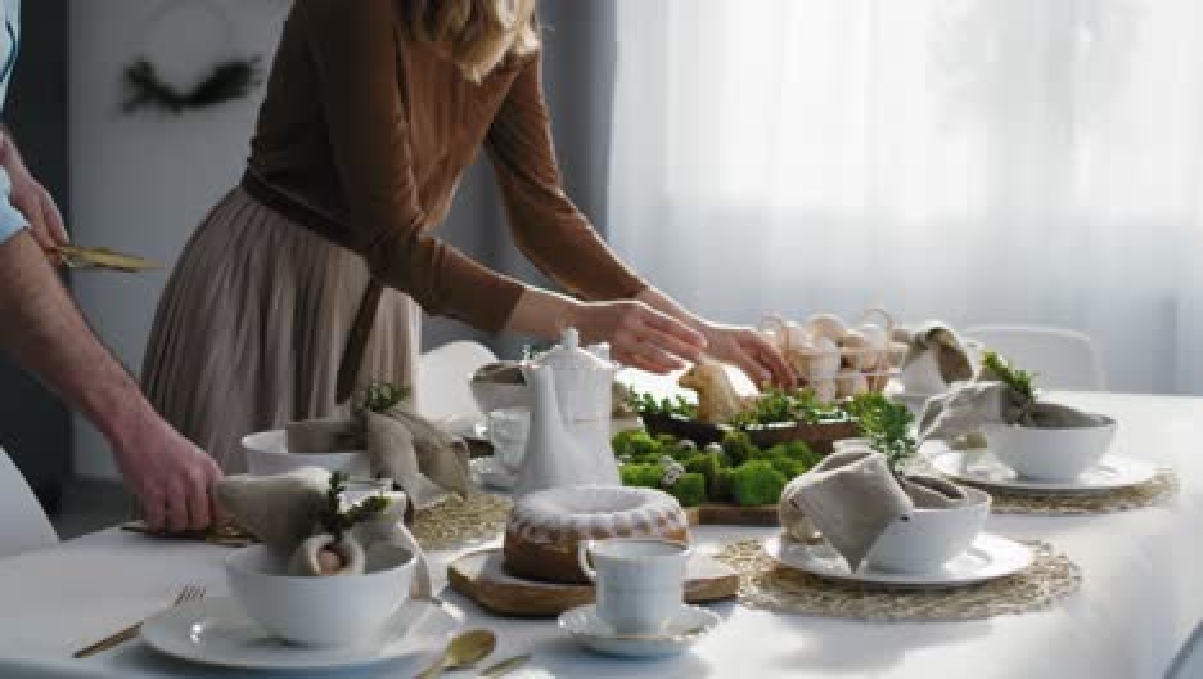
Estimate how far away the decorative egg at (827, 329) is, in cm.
363.0
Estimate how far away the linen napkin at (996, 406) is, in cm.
305.6
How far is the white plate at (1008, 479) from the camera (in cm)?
313.6
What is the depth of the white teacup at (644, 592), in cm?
233.5
